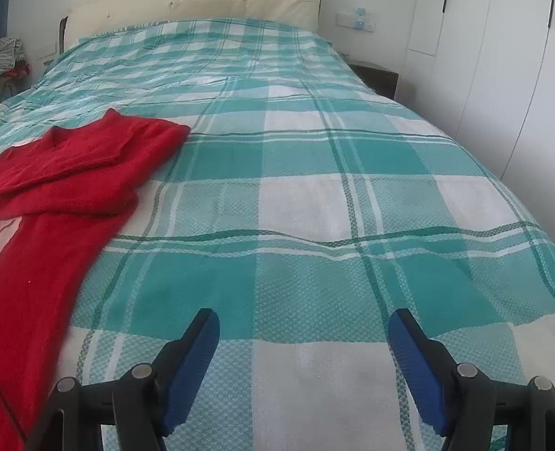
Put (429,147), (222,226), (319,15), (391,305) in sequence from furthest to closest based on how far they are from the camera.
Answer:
(319,15) → (429,147) → (222,226) → (391,305)

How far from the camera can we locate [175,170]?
0.283m

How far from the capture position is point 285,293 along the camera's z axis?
0.549 feet

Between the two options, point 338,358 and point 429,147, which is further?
point 429,147

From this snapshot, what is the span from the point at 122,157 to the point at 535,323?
1.371 feet

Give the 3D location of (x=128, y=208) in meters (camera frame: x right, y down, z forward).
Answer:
(-0.134, -0.016, 0.232)

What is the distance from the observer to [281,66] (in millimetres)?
837

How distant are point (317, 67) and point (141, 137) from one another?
76.6 cm

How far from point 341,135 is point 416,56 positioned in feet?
5.488

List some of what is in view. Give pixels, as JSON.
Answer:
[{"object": "red sweater", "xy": [20, 254]}, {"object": "thin black cable", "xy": [2, 400]}]

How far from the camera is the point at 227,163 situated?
28.9 centimetres

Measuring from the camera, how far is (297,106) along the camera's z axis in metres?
0.417

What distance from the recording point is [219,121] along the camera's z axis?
37.3 centimetres

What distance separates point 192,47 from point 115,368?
136.9 centimetres

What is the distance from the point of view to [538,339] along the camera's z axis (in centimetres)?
12.9

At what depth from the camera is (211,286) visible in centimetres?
16.7

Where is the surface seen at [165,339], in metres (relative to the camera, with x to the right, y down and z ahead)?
(-0.061, 0.060, 0.137)

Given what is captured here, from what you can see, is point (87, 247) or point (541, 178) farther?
point (541, 178)
